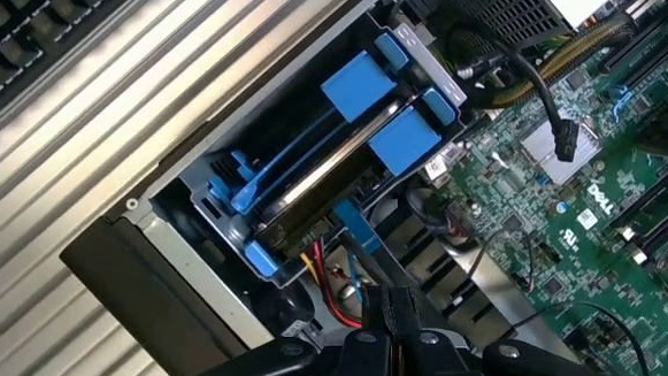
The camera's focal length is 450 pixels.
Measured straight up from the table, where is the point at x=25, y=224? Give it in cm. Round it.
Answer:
Its height is 0 cm.
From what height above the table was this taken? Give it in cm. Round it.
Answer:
It's 36 cm up.
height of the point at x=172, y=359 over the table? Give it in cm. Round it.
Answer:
It's 18 cm up.
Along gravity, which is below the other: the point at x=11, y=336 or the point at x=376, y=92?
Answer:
It's the point at x=11, y=336.
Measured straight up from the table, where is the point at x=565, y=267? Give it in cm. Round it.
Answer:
It's 3 cm up.
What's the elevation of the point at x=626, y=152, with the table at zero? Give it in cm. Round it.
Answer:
Its height is 3 cm.
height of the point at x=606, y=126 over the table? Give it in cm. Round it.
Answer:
Its height is 3 cm.
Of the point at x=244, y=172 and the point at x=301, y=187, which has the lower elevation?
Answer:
The point at x=244, y=172 is lower.
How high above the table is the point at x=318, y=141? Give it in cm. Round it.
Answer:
It's 14 cm up.
